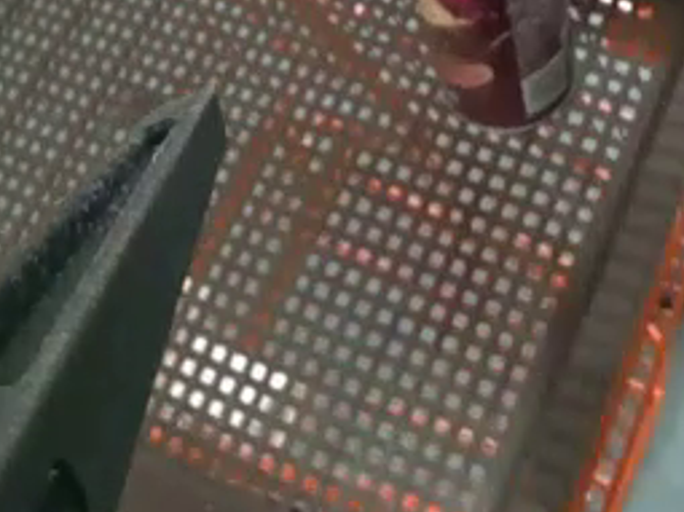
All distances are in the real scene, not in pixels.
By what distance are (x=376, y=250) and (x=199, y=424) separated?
0.358 ft

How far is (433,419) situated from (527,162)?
0.405ft

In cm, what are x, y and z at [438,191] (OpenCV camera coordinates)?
(4.6, -3.0, 40.8)

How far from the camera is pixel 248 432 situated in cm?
40.3

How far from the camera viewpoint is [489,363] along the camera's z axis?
37.9 centimetres

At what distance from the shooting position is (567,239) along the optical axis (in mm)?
383

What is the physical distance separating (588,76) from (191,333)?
0.22 metres

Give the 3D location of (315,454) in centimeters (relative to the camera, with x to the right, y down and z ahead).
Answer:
(-0.9, 8.4, 39.0)

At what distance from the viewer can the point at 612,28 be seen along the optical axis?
41.2cm

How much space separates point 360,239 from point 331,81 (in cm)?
8.8

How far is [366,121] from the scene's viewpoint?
0.43 metres

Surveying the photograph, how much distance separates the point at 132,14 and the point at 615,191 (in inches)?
11.02

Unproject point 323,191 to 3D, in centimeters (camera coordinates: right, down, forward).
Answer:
(-0.7, -3.1, 42.8)

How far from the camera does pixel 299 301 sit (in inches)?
16.34

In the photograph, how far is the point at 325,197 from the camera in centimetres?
42.6

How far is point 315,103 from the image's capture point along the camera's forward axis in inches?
17.44

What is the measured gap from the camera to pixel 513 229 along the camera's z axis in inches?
15.38

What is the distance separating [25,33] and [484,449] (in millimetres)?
339
